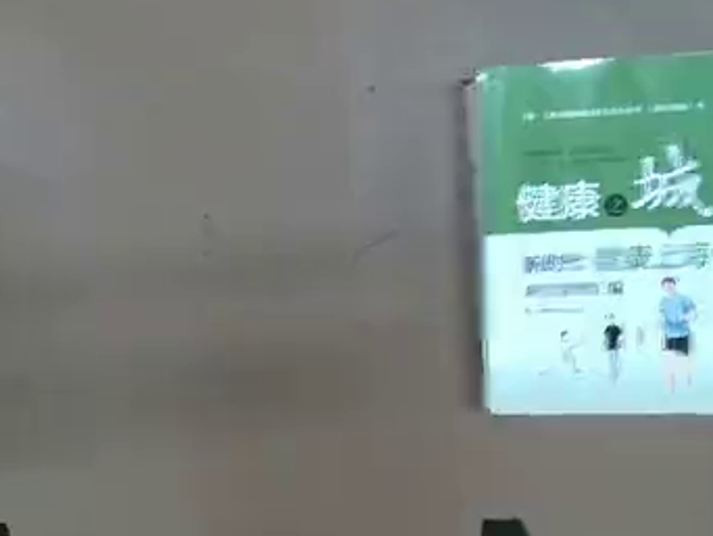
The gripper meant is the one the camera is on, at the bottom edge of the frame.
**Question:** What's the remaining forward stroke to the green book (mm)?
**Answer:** approx. 384 millimetres

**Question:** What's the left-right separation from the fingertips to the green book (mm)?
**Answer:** right 217 millimetres

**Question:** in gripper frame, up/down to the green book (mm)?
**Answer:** up 18 millimetres

